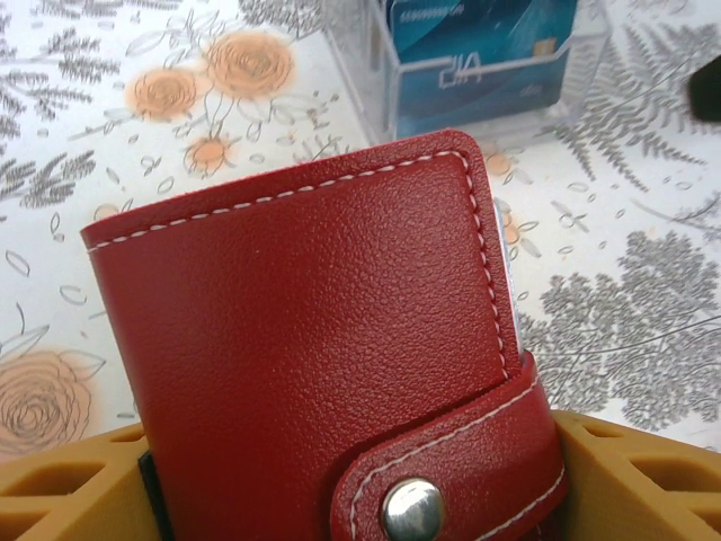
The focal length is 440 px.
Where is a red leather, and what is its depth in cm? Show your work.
Position in the image: (311, 320)
Endpoints: (143, 421), (512, 322)
Size in the image = sqrt((512 - 143)^2 + (421 - 322)^2) = 382 px
Real size: about 5.9 cm
Depth = focal length * real size / size in the image = 440 * 5.9 / 382 = 6.8 cm
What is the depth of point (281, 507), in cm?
6.3
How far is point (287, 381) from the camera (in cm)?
6.3
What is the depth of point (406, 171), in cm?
6.5
